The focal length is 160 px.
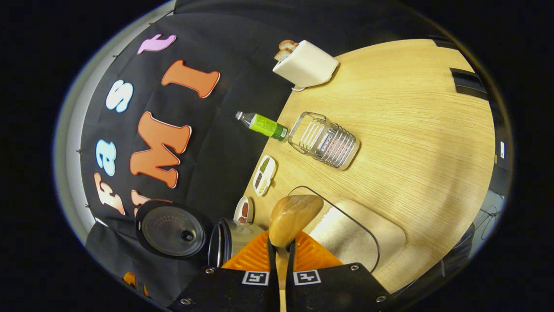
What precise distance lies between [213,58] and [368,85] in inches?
27.59

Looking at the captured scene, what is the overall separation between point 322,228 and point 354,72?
18.68 inches

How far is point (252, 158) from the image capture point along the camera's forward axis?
790 mm

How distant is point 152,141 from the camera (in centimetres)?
58.5

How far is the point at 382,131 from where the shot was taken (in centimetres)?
23.8

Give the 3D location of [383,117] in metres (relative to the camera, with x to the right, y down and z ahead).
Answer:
(0.209, -0.088, 0.244)

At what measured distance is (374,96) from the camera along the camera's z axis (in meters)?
0.276

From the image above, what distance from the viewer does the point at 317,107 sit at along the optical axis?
473 mm

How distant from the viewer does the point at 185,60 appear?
525 millimetres

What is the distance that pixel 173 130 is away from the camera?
616 millimetres

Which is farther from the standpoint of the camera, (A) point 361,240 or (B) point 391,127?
(B) point 391,127

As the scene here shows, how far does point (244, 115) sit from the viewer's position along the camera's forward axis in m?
0.511

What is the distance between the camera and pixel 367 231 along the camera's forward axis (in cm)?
18.1

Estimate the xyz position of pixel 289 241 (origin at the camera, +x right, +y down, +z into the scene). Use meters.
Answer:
(0.009, 0.072, 0.099)

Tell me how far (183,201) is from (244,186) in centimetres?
37.9

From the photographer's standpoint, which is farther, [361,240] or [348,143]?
[348,143]

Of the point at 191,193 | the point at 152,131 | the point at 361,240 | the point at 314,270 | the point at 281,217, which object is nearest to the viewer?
the point at 314,270

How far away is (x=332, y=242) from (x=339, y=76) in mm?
526

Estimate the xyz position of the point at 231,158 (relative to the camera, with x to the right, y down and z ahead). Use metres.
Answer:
(-0.230, 0.011, 0.754)

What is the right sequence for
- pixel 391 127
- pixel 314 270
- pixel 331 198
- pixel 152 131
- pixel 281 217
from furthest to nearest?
pixel 152 131 > pixel 331 198 > pixel 391 127 > pixel 281 217 > pixel 314 270

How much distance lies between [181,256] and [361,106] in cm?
68.5

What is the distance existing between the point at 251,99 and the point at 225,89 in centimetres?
14.2

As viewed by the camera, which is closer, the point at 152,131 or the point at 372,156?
the point at 372,156
